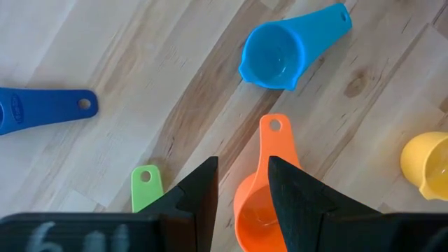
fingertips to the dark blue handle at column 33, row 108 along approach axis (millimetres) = 109
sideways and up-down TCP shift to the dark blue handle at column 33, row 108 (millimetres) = 193 left, 0 up
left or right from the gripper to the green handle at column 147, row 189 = left
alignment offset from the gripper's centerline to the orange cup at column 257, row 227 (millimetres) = 21 right, 117 down
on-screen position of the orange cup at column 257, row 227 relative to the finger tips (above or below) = below
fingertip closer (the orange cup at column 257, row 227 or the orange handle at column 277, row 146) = orange handle
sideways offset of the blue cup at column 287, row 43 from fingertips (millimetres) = 50 right
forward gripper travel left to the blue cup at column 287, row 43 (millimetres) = 140
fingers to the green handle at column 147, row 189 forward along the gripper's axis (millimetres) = 95
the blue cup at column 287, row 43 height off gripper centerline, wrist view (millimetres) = 58 up
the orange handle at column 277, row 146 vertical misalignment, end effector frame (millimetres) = 31 down
